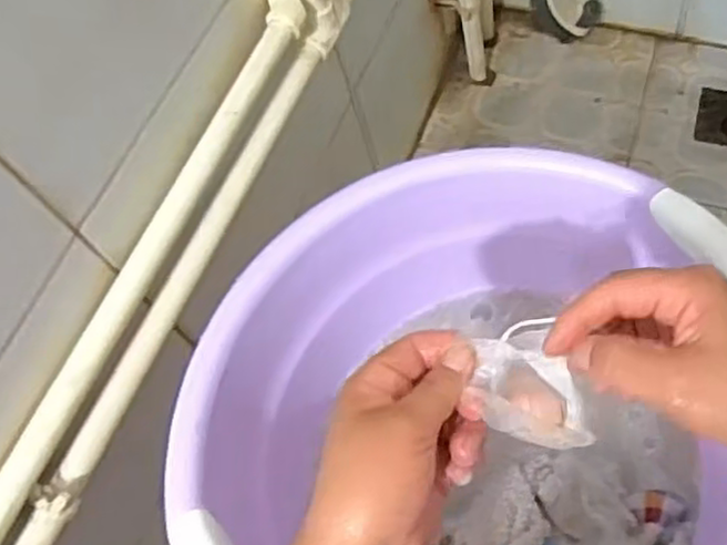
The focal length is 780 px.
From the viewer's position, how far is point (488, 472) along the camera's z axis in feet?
2.035

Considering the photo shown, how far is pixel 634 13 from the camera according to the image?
1109mm

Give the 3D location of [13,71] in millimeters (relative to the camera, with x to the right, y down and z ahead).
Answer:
(-182, -112, 482)

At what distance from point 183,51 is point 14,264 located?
0.612 feet

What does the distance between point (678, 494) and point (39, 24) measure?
53.3 centimetres

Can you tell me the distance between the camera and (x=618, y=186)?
549 millimetres

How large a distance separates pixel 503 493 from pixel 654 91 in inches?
29.32

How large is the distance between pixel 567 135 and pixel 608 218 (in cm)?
54.6

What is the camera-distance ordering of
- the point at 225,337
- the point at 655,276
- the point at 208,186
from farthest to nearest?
1. the point at 208,186
2. the point at 225,337
3. the point at 655,276

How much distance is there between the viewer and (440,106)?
3.726 ft

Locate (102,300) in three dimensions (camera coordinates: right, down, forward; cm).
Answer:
(-16.3, 1.7, 57.9)

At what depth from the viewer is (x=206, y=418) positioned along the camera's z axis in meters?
0.535

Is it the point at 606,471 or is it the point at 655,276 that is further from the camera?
the point at 606,471

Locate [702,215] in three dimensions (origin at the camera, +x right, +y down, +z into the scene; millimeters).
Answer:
(239, -40, 514)

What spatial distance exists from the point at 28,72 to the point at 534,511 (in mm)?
425

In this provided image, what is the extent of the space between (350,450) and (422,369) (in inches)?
2.23

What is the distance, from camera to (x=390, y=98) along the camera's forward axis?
99.0 centimetres

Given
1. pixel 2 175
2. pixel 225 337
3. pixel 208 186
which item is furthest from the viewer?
pixel 208 186

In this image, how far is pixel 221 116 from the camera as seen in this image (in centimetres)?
62.9

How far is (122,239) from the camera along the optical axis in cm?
58.6

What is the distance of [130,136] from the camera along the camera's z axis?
0.572 metres

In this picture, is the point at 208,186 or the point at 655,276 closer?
the point at 655,276

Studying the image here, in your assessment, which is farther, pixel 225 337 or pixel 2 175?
pixel 225 337
